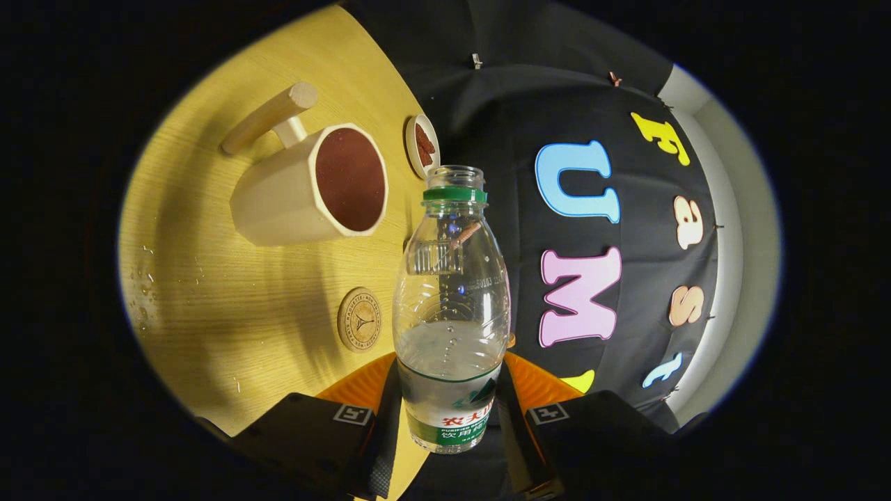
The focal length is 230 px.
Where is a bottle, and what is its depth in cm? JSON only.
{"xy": [453, 293], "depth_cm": 9.4}
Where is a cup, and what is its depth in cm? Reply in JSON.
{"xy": [310, 193], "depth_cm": 6.7}
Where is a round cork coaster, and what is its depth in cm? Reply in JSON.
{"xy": [360, 308], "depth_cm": 27.0}
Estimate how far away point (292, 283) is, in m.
0.18
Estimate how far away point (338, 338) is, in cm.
22.1
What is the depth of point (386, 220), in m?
0.38
